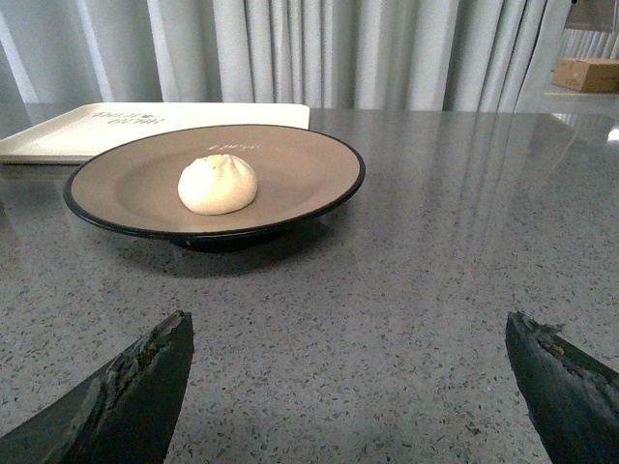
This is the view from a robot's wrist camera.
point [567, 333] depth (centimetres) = 21.5
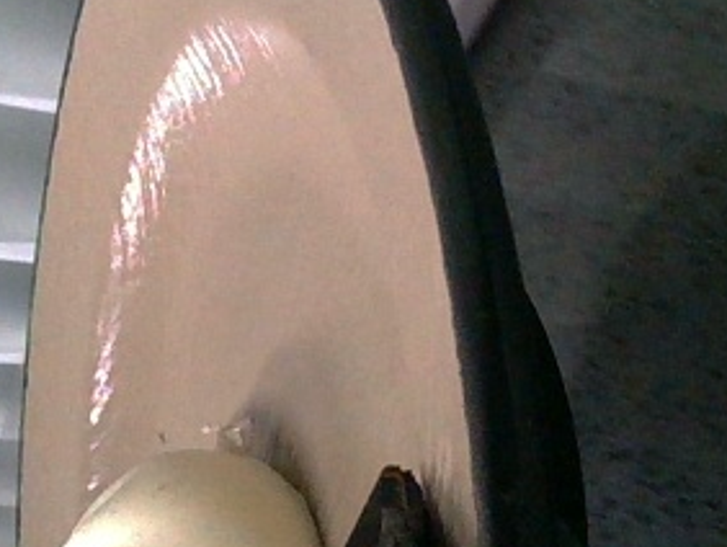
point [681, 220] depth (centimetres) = 17.8
